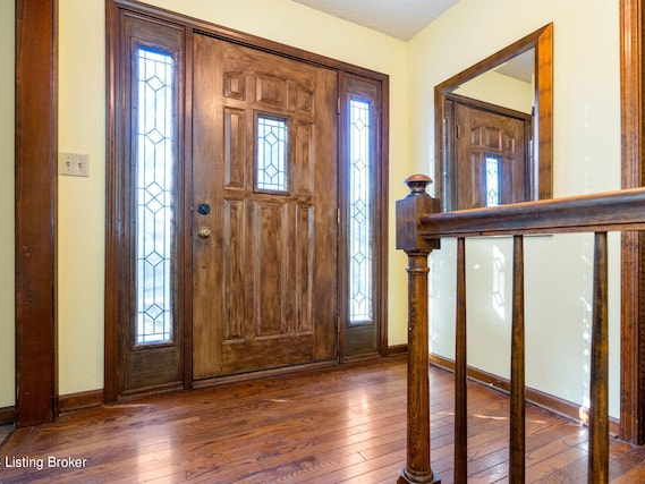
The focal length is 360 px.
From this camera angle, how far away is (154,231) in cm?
199

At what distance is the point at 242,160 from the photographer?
2.20m

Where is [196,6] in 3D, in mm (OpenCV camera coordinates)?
(-724, -1356, 2077)

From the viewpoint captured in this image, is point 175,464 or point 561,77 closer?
point 175,464

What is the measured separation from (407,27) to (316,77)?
2.65 ft

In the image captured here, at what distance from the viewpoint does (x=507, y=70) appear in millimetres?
2066

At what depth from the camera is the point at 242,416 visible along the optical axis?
1716mm

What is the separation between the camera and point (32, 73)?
1643mm

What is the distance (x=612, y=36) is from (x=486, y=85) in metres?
0.68

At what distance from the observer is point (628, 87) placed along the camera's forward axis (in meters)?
1.51

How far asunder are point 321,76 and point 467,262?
1.57 metres

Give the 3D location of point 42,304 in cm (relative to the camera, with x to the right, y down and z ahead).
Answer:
(-128, 28, 165)

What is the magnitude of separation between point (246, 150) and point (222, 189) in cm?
29

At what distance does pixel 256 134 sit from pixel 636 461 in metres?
2.36

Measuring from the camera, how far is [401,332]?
9.04 feet

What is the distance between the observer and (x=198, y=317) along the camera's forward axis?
6.84 feet

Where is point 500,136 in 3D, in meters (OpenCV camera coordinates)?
(1.06, -0.63, 2.16)

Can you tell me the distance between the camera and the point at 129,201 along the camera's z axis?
6.29 feet

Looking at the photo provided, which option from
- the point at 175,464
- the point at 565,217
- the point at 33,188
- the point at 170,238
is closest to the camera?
the point at 565,217

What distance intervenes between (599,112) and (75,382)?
2801mm

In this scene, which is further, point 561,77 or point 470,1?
point 470,1

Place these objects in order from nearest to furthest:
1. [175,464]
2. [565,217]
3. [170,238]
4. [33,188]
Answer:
[565,217] → [175,464] → [33,188] → [170,238]

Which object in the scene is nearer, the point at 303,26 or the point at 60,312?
the point at 60,312
